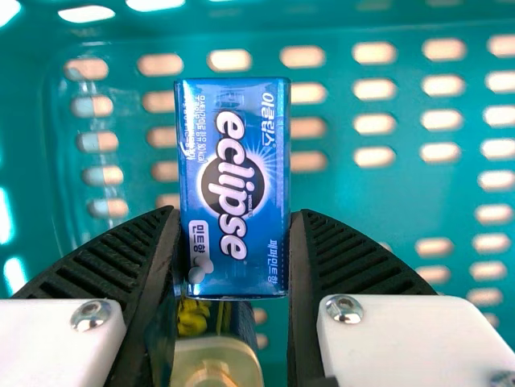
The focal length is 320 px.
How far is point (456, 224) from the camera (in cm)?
18.4
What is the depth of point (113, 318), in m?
0.065
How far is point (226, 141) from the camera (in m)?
0.106
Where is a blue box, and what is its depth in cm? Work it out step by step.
Location: (233, 121)
Edges: (232, 78), (234, 298)
Size in pixels = √((234 − 232)² + (298 − 78)²) = 220 px
True size ≈ 7.7 cm
Depth = focal length × true size ÷ size in pixels = 320 × 7.7 ÷ 220 = 11.2 cm
